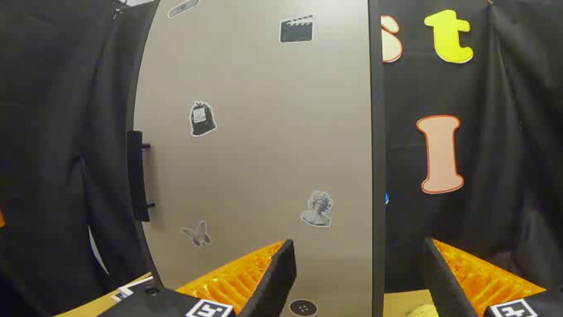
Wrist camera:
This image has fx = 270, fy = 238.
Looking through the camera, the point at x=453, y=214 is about 860 mm away.
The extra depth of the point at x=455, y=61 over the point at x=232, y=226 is 441 mm.
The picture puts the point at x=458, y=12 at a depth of 772 mm.
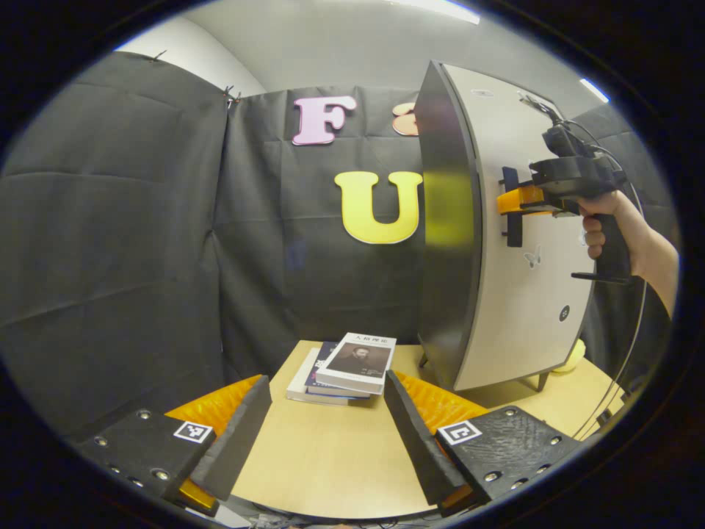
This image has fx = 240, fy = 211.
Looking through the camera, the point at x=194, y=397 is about 626 mm away.
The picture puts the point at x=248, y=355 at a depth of 947 mm.
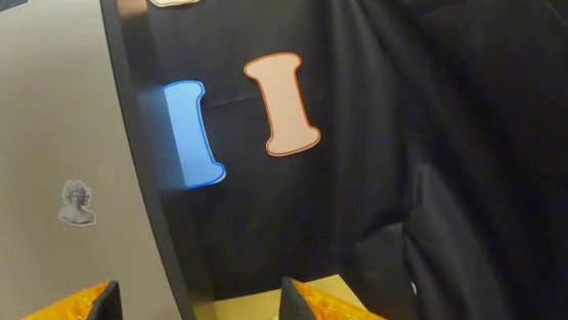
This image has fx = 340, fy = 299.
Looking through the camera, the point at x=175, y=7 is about 753 mm away.
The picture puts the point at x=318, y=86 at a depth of 899 mm.
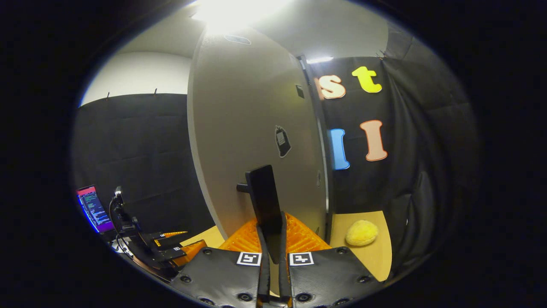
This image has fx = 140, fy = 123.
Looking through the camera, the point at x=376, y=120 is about 690 mm away.
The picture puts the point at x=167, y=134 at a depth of 778 mm.
